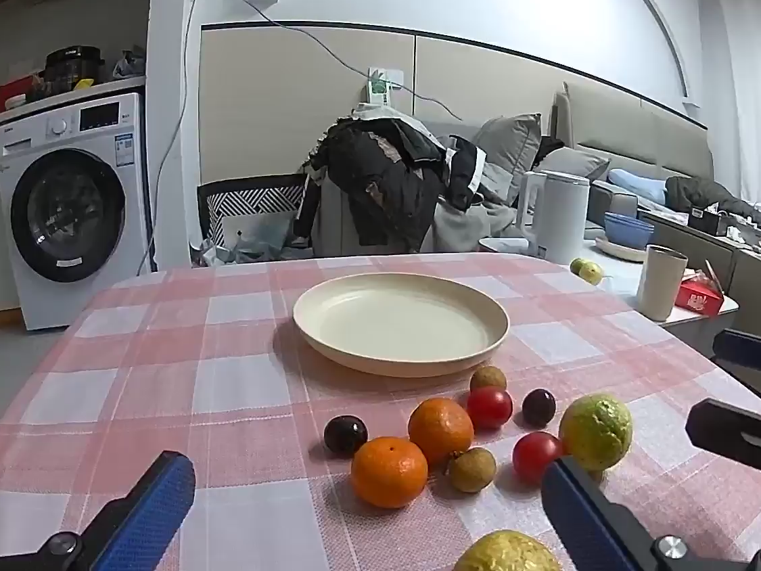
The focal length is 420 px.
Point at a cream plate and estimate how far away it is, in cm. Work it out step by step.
Pixel: (400, 321)
Edges: (293, 319), (508, 331)
Span in the image = sqrt((508 - 293)^2 + (331 - 319)^2) = 215 px
Real span: about 23.4 cm
Distance = focal length * real span / span in the image = 420 * 23.4 / 215 = 45.7 cm
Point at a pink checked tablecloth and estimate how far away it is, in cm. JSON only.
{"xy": [243, 561], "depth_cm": 20.8}
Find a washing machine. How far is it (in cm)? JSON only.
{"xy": [71, 210], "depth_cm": 143.1}
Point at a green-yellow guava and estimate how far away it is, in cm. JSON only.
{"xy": [595, 429], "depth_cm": 24.3}
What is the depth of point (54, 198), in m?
1.38
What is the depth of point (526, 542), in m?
0.16
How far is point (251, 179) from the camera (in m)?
2.09
